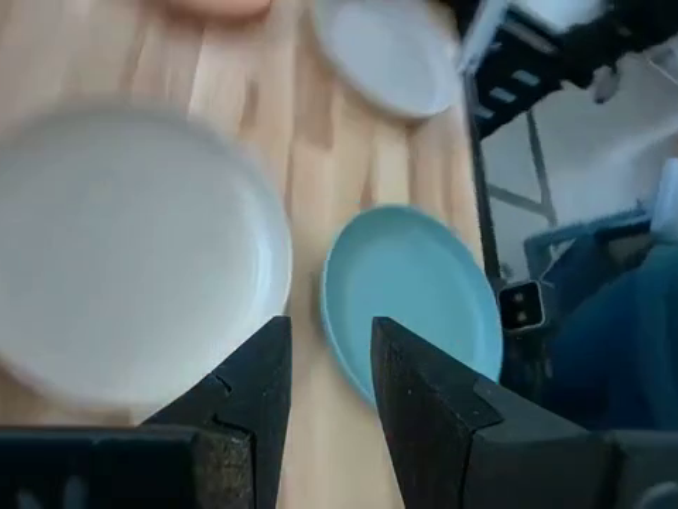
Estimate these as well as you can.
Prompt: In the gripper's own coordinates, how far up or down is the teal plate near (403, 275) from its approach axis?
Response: It's 0.10 meters down.

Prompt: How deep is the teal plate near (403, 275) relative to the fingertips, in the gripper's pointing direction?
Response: Around 0.28 meters to go.

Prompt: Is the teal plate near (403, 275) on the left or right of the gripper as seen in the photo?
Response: right

